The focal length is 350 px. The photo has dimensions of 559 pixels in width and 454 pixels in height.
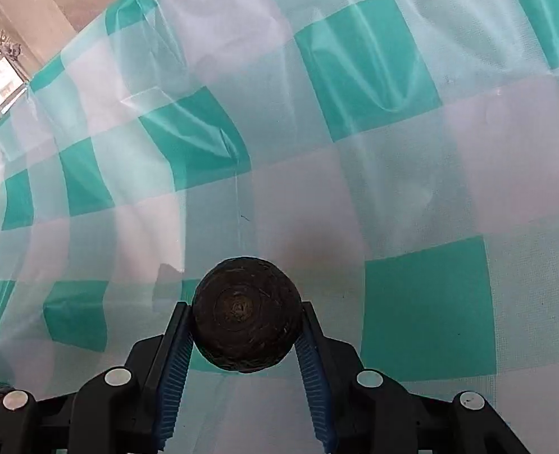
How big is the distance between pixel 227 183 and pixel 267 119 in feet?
0.150

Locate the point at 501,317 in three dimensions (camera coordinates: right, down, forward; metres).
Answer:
(0.085, 0.034, 0.108)

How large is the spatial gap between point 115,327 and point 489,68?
25.5cm

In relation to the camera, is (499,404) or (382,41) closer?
(499,404)

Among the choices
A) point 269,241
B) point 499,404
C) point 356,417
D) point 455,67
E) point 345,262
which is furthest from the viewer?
point 269,241

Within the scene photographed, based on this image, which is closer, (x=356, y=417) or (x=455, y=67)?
(x=356, y=417)

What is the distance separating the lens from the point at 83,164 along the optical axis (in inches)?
8.90

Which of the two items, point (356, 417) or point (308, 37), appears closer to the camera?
point (356, 417)

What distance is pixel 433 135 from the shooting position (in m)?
0.134

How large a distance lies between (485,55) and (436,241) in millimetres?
83

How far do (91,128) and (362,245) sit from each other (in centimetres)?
19.3

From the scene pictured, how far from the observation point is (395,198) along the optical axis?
0.146 metres

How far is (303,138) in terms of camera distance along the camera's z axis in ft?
0.543

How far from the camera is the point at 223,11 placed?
5.75 inches

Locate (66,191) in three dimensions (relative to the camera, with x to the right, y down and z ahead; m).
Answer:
(-0.173, -0.030, 0.243)

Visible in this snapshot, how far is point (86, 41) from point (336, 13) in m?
0.156

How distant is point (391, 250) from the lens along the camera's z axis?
0.149 m

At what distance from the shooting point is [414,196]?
14.1 centimetres

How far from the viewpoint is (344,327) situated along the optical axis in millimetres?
144

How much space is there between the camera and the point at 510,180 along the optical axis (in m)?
0.115

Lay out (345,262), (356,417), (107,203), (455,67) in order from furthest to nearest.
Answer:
(107,203)
(345,262)
(455,67)
(356,417)

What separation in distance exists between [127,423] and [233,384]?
9.3 cm

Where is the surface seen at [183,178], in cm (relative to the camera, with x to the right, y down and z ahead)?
(-5.9, -3.0, 20.7)
